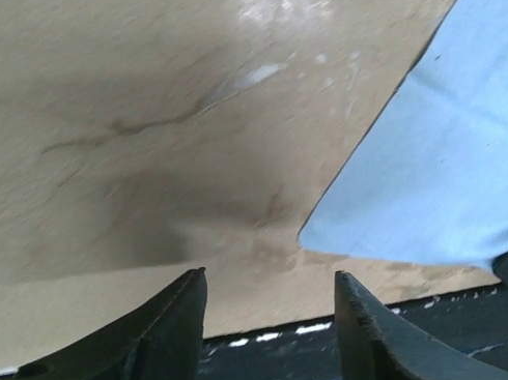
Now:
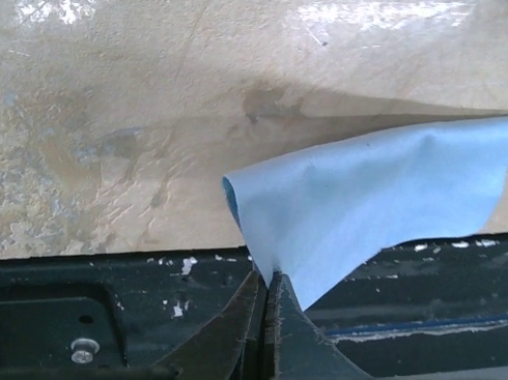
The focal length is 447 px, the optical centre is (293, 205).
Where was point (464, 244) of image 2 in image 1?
[243, 341]
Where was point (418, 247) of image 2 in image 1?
hidden
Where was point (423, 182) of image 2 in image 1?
hidden
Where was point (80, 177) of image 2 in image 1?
out of view
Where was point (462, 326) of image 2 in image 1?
out of view
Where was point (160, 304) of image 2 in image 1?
out of view
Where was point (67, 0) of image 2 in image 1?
out of view
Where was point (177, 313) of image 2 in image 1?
out of view
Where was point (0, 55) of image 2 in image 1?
out of view
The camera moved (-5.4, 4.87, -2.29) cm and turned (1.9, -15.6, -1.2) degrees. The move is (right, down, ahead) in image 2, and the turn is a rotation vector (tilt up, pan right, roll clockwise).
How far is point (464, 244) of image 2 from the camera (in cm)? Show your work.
Same point in image 1: (243, 341)
Lens distortion: small
With the camera's turn undone = (243, 341) rotated by (-1.9, 15.6, 1.2) degrees = (363, 359)
Disparity in y = 359 - 244 = 115 px
Pixels from centre = 359 - 205 = 154 px
Depth = (focal length * move down - pixels from centre * move ahead) / disparity = (447 * 4.87 - 154 * (-2.29)) / 115 = (2176.89 - (-352.66)) / 115 = 2529.55 / 115 = 22.0 cm
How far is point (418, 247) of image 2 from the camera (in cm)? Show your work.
Same point in image 1: hidden, so can't triangulate
Depth by eye: about 21.6 cm
